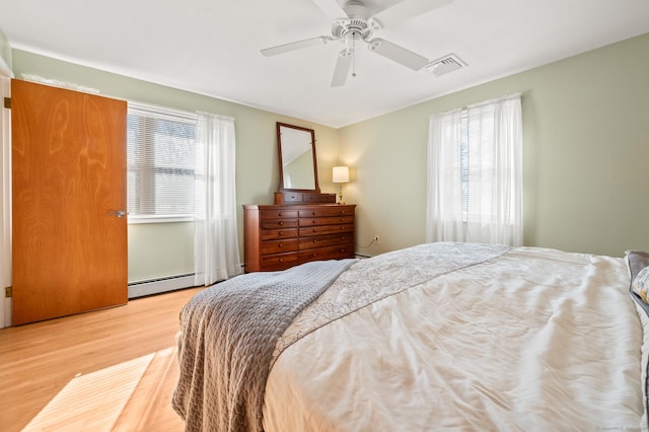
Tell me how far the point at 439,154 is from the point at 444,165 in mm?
159

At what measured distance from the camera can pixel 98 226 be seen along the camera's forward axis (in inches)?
105

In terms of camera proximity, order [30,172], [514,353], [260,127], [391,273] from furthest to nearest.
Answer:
[260,127] → [30,172] → [391,273] → [514,353]

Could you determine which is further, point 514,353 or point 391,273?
point 391,273

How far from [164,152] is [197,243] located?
3.74ft

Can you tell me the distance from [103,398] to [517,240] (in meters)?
3.53

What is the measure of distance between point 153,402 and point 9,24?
299cm

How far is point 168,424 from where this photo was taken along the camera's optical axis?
130 centimetres

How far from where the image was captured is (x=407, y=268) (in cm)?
146

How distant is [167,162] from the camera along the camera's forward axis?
321 cm

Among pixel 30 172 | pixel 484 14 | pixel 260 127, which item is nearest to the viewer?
pixel 484 14

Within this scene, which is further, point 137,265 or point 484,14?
point 137,265

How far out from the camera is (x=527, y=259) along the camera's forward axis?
68.5 inches

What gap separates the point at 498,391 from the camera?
0.54m

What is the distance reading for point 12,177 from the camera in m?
2.29

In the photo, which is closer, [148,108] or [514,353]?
[514,353]

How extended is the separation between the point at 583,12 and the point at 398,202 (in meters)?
2.52

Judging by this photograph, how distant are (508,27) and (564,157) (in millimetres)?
1335

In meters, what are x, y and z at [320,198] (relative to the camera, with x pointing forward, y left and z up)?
(4.32, 0.06, 0.28)

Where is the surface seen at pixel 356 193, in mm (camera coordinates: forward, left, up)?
(4613, -542, 387)

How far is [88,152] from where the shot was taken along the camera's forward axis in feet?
8.57

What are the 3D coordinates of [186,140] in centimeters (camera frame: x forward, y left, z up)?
(333, 169, 93)

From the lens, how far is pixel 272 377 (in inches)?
25.9
